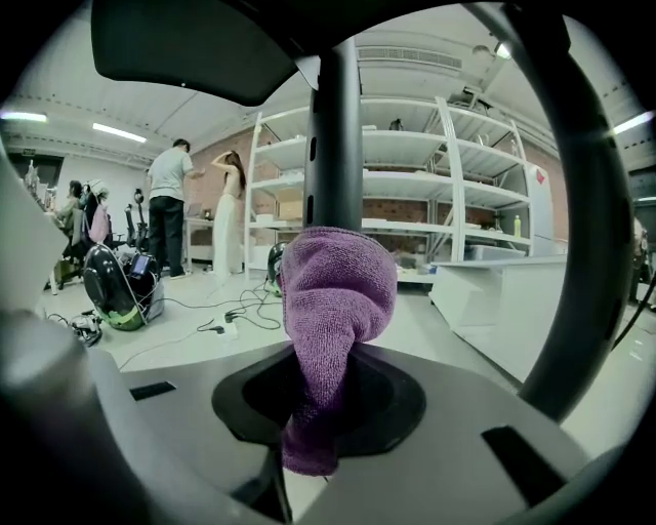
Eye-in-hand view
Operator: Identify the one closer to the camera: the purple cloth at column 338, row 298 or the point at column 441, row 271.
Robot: purple cloth at column 338, row 298
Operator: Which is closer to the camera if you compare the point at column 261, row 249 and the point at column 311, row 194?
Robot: point at column 311, row 194
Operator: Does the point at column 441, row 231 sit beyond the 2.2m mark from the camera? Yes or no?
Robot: No
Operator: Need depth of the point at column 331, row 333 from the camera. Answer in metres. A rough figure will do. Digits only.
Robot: 0.08
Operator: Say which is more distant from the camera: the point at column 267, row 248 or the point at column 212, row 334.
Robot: point at column 267, row 248
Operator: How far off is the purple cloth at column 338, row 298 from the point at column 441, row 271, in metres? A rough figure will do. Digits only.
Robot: 1.11
